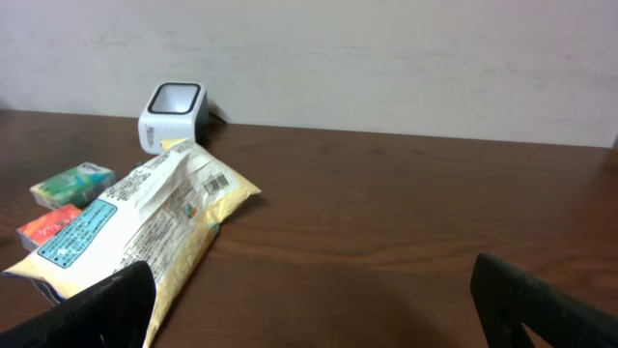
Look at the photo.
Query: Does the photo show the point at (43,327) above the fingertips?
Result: no
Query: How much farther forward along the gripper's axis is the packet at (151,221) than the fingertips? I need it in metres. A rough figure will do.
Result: 0.16
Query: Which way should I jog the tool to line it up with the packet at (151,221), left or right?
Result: left
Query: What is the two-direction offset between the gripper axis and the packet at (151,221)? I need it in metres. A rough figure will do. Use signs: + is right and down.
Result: [-0.14, 0.08]
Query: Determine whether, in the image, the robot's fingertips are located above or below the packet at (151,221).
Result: below
